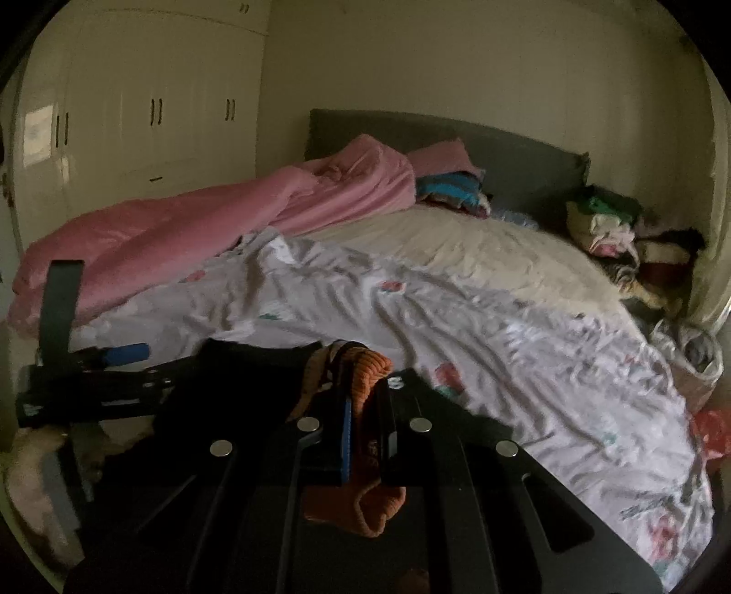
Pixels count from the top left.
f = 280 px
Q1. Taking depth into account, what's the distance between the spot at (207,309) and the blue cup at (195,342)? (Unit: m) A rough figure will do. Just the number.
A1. not in the image

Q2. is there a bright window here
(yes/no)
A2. no

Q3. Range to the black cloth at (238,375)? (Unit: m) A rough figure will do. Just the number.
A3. 0.3

